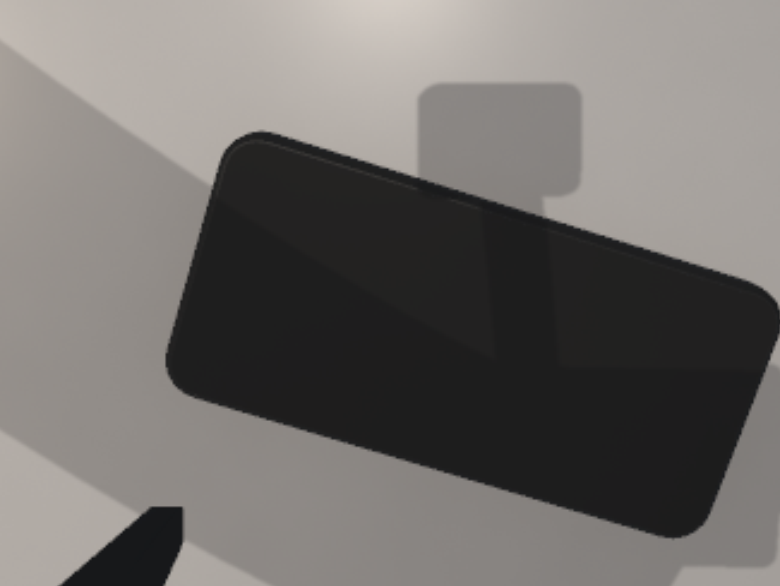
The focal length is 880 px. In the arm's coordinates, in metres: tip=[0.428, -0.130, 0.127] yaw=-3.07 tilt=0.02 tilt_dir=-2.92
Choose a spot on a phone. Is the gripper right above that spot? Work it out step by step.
Phone: pixel (469, 337)
Where the gripper would land: (482, 353)
Error right in the picture: about -0.003 m
Error up in the picture: about 0.003 m
Picture right, in the arm's axes = (cos(yaw), sin(yaw)) = (cos(-3.07), sin(-3.07)) = (-0.997, -0.072)
Picture up, in the arm's axes = (-sin(yaw), cos(yaw)) = (0.072, -0.997)
Move = error right * picture right + error up * picture up = -0.003 * (-0.997, -0.072) + 0.003 * (0.072, -0.997) = (0.003, -0.003) m
Target = tip + move = (0.428, -0.130) + (0.003, -0.003) = (0.431, -0.133) m
Length of the move = sqrt(0.003^2 + (-0.003)^2) = 0.004 m
Lined up (within 0.02 m)? 0.004 < 0.02, so yes
